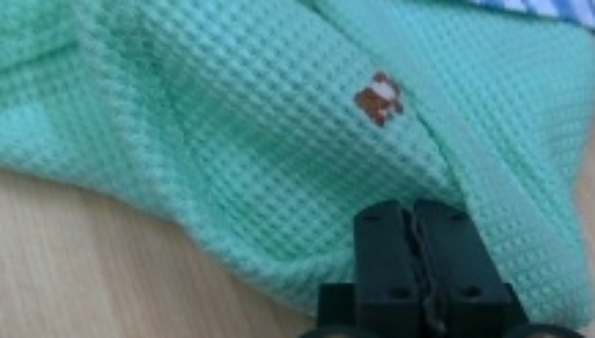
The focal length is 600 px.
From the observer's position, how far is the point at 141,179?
0.103 metres

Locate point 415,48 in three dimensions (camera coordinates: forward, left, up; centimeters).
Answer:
(11.9, -2.4, 2.4)

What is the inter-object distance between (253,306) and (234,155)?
0.031 meters

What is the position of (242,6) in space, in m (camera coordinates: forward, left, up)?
(0.092, 0.008, 0.024)

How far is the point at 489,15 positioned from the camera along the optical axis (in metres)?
0.138

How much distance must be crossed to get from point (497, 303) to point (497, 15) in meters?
0.088

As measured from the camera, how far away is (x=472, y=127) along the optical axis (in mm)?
106

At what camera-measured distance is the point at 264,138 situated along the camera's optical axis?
96mm

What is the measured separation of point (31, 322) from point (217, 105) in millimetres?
59

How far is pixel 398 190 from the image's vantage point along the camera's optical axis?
0.097 meters

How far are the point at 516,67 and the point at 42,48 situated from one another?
9.2 cm

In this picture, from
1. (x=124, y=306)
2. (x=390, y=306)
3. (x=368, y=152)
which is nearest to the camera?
(x=390, y=306)

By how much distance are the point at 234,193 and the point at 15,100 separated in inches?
2.27

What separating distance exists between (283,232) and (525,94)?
0.055m

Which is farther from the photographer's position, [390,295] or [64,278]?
[64,278]

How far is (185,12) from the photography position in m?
0.090

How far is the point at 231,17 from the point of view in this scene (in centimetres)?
9.1

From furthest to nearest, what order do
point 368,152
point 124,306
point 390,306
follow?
point 124,306
point 368,152
point 390,306

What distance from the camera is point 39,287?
0.395 ft

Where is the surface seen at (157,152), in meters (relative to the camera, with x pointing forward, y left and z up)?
(0.097, 0.022, 0.002)

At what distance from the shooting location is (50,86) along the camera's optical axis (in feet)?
0.410

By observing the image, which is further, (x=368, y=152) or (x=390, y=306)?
(x=368, y=152)

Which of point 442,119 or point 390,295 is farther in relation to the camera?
point 442,119
